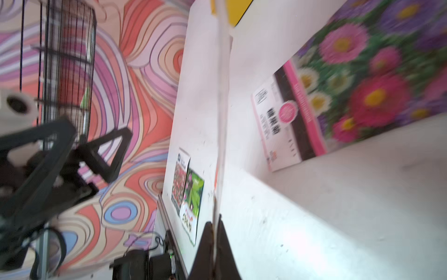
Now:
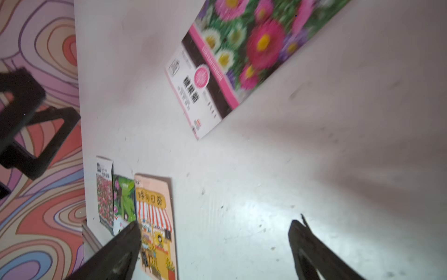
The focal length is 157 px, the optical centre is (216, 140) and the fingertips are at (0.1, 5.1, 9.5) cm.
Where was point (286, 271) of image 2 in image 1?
out of view
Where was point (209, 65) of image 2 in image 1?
[298, 103]
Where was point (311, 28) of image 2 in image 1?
out of view
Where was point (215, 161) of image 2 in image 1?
[284, 198]
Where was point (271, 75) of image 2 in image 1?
[379, 136]
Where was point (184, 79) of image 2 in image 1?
[268, 109]
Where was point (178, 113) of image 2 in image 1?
[255, 139]
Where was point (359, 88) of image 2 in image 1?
out of view
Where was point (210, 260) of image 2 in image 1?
out of view
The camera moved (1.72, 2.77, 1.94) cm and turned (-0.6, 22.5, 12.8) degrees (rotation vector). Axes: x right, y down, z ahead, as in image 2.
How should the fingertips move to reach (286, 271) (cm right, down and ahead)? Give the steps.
Match in image 1: out of view, so can't triangulate
Depth ≈ 14.1 cm
Right of the camera ≈ 6.4 cm
Down from the camera ≈ 11.0 cm
From the fingertips = (right, down, depth) - fingertips = (6.4, 11.0, 14.1) - (0.1, 5.1, 9.5) = (6.3, 5.9, 4.6) cm
If I closed now, would that point be between the fingertips? no
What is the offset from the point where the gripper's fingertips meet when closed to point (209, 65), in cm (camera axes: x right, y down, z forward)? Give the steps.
Match in image 1: (298, 103)
Lens distortion: small, but non-square pixels can throw off triangulation
Depth ≈ 18.2 cm
Right of the camera ≈ -0.8 cm
Down from the camera ≈ -8.0 cm
From the fingertips = (right, down, depth) - fingertips = (-0.8, -8.0, 18.2) - (0.1, 5.1, 9.5) = (-0.9, -13.1, 8.7) cm
If I closed now, would that point be between the fingertips? no
